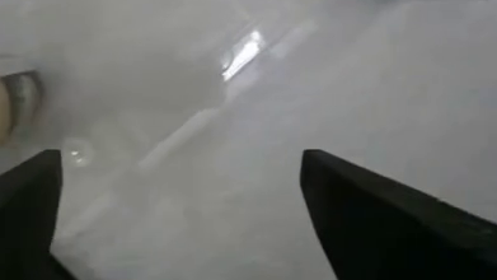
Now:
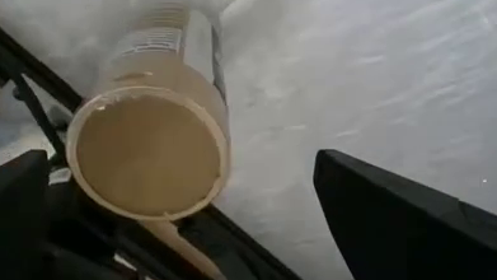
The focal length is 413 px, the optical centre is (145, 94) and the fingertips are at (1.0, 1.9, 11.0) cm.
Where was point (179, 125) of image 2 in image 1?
out of view
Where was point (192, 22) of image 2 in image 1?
[10, 59]
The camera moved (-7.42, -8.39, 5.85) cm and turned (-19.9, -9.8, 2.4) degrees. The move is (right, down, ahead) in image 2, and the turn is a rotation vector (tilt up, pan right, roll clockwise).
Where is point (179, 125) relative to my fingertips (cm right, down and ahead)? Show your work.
In image 1: out of view, so can't triangulate
Depth ~ 14.0 cm
Right of the camera = (x - centre x) * depth / focal length = (179 - 145) * 14.0 / 413 = 1.2 cm
Down from the camera = (y - centre y) * depth / focal length = (125 - 94) * 14.0 / 413 = 1.1 cm
From the fingertips = (right, down, depth) - fingertips = (1.2, 1.1, 14.0) - (1.0, 1.9, 11.0) = (0.2, -0.8, 3.0) cm
Between the fingers? no
